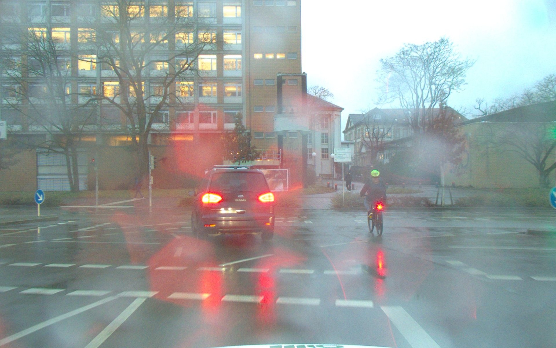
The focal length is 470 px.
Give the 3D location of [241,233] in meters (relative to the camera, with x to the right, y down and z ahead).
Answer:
(-0.91, 1.29, 10.29)

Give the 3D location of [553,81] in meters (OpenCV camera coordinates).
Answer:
(19.17, -6.03, 33.08)

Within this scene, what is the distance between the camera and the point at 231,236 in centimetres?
1027

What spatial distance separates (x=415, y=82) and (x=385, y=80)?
407 centimetres

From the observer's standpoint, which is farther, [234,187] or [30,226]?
[30,226]

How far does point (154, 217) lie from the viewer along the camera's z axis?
1010 centimetres

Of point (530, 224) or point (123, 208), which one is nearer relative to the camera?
point (530, 224)

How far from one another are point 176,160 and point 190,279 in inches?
1750

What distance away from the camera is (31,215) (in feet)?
58.4

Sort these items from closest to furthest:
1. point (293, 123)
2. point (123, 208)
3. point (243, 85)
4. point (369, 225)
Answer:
point (369, 225) → point (123, 208) → point (293, 123) → point (243, 85)

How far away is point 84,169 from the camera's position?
53717mm

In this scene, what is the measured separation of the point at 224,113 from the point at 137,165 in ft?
57.0

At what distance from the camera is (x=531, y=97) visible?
3174cm

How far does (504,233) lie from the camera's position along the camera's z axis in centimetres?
1322

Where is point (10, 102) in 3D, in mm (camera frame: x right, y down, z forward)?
(-10961, -2619, 18844)

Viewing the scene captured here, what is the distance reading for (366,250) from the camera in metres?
12.1

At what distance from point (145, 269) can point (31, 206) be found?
1240 centimetres

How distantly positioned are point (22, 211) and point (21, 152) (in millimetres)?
2974

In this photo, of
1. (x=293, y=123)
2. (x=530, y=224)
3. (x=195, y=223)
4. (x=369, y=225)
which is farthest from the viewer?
(x=293, y=123)

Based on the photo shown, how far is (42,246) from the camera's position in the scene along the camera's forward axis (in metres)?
19.7

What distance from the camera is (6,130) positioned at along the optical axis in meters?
19.1

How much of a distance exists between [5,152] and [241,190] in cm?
1362

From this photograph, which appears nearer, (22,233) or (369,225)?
(369,225)
